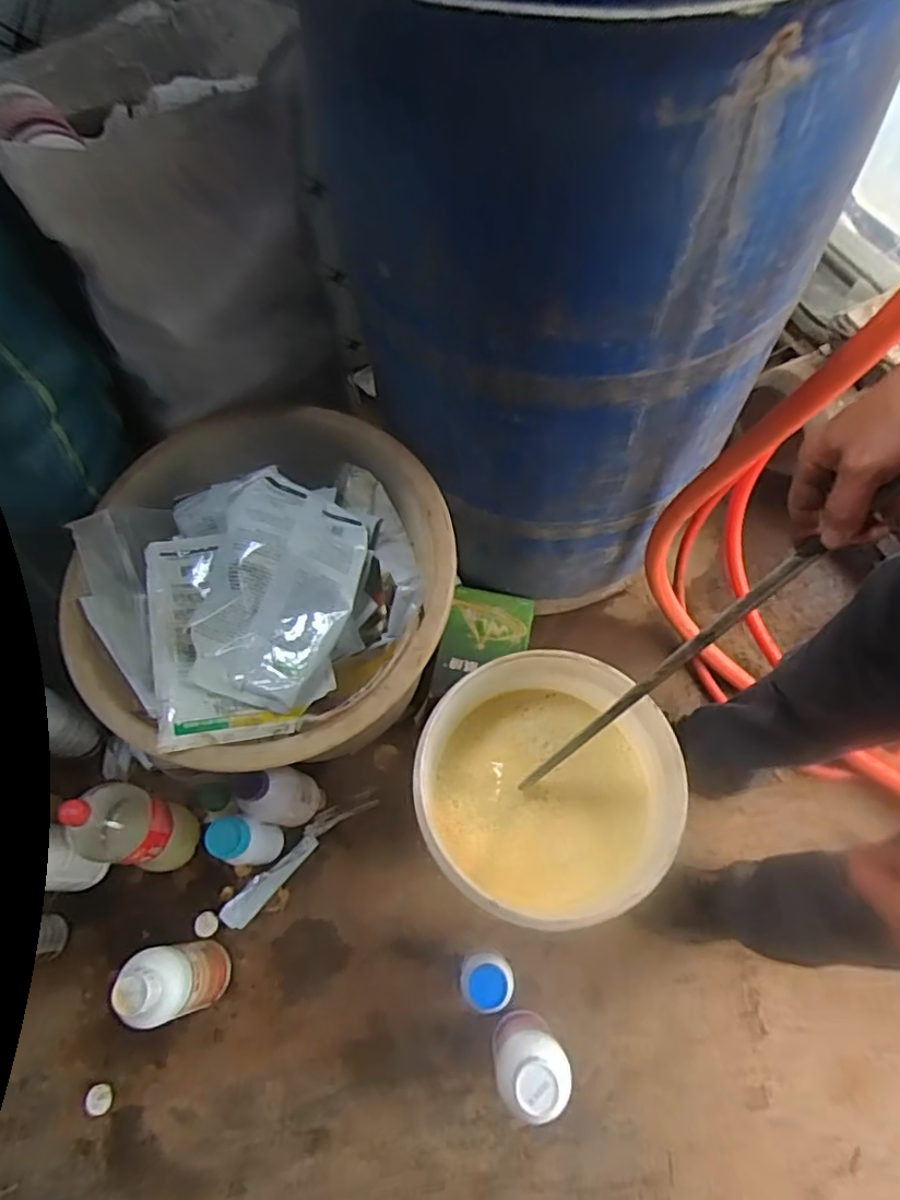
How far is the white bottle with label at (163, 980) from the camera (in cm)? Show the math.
Opposite edges: (109, 1004), (231, 959)
Actual size ≈ 17.8 cm
Size in pixels = √((231 - 109)² + (1004 - 959)²) = 130 px
Focal length ≈ 640 px
Distance = focal length · actual size / size in pixels = 640 · 17.8 / 130 = 87.6 cm
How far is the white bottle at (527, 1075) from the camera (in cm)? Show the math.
Opposite edges: (522, 1010), (542, 1126)
Actual size ≈ 15.2 cm
Size in pixels = √((542 - 522)² + (1126 - 1010)²) = 118 px
Distance = focal length · actual size / size in pixels = 640 · 15.2 / 118 = 82.4 cm
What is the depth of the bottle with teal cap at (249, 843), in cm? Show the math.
Opposite edges: (205, 829), (280, 855)
Actual size ≈ 12.1 cm
Size in pixels = √((280 - 205)² + (855 - 829)²) = 79 px
Distance = focal length · actual size / size in pixels = 640 · 12.1 / 79 = 98.0 cm
